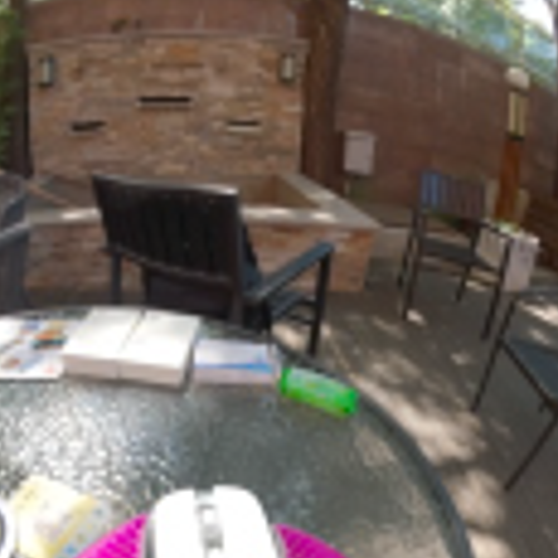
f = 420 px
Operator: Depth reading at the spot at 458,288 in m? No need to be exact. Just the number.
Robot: 2.9
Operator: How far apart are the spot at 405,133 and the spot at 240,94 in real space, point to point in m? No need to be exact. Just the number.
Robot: 1.8
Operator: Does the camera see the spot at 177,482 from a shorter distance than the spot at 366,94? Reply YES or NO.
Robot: YES.
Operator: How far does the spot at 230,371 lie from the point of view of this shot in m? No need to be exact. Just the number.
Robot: 0.5
